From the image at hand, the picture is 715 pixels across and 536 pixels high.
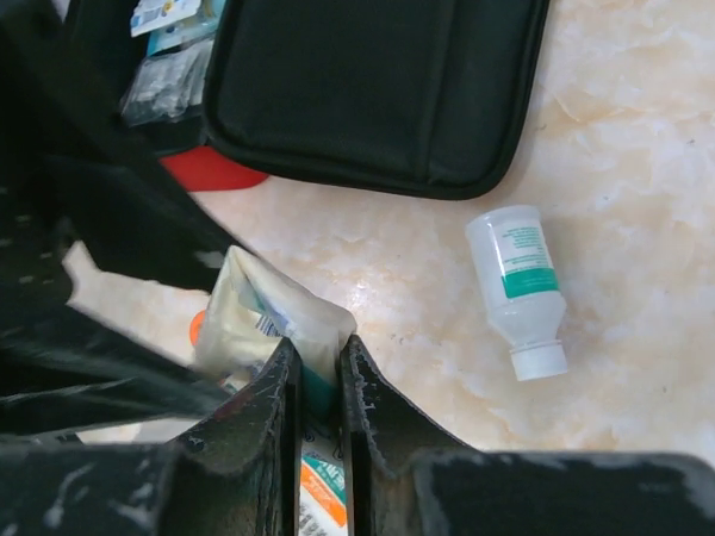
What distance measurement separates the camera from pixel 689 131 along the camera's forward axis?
31.0 cm

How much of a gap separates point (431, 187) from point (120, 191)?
0.746 feet

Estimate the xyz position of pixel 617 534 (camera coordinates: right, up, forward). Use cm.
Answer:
(1.6, -1.6, 3.1)

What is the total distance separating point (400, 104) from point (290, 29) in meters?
0.098

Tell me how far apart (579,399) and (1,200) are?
304 millimetres

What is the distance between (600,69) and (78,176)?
0.322 metres

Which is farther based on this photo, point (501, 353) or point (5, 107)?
point (501, 353)

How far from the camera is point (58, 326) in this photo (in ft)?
0.410

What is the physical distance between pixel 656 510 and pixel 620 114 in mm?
350

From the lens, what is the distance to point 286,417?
8.5 cm

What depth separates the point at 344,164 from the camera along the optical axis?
35.3 cm

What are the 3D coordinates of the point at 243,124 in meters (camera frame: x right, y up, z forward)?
(-0.080, 0.101, 0.359)

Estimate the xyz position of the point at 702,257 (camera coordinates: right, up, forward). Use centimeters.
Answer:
(19.4, 0.6, 29.5)

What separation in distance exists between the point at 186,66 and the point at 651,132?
0.390 metres

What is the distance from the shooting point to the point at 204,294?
46.2 cm

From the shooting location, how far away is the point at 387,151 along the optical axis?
13.84 inches

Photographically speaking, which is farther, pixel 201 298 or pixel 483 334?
pixel 201 298

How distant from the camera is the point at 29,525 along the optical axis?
3.0 centimetres

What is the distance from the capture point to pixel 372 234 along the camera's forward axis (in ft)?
1.295

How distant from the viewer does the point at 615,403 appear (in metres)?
0.301

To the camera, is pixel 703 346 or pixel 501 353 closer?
pixel 703 346

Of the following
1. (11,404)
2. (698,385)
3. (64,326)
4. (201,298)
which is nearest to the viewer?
(64,326)

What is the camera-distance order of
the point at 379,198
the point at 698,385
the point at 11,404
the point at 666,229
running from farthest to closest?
the point at 379,198 > the point at 666,229 > the point at 698,385 > the point at 11,404
